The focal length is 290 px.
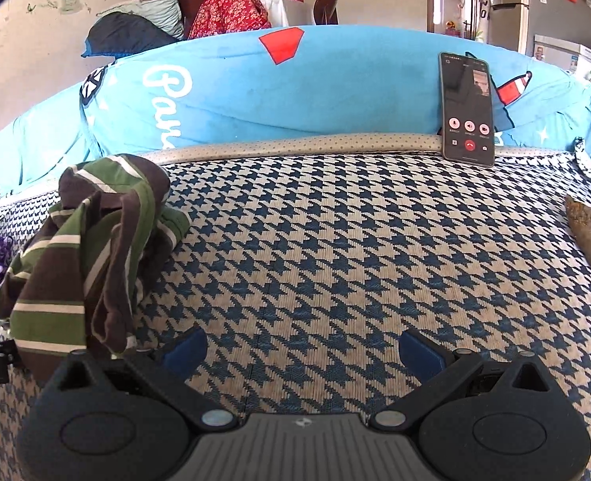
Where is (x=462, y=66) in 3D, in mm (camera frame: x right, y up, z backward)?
(232, 252, -313)

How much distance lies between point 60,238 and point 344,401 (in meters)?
0.219

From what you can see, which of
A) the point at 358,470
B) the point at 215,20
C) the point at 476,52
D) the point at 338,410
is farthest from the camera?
the point at 215,20

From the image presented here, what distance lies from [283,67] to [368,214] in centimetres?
24.6

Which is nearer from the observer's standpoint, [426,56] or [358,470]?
[358,470]

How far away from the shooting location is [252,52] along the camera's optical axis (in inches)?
13.76

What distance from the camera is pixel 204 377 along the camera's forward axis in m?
0.172

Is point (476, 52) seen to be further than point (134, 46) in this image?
No

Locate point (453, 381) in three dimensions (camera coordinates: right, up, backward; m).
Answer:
(0.042, -0.037, -0.064)

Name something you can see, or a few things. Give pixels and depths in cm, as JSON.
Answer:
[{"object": "phone", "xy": [467, 110], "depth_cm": 32.2}, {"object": "striped garment", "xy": [91, 256], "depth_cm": 17.0}]

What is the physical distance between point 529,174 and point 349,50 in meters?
0.306

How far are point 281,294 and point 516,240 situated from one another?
224mm

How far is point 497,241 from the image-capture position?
22.4 centimetres

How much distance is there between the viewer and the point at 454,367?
0.071m

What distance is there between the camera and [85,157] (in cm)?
42.7

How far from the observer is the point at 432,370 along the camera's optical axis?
89mm

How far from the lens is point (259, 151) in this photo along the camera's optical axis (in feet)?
1.225

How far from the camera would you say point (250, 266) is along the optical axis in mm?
238
